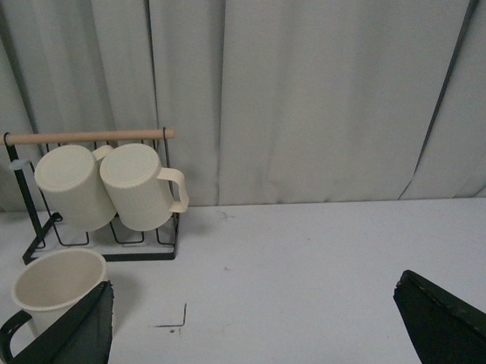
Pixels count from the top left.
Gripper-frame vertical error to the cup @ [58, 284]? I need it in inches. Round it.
8 in down
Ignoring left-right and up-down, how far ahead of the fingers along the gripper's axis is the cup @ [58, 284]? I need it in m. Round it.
0.22 m
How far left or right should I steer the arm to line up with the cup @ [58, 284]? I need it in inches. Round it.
7 in left
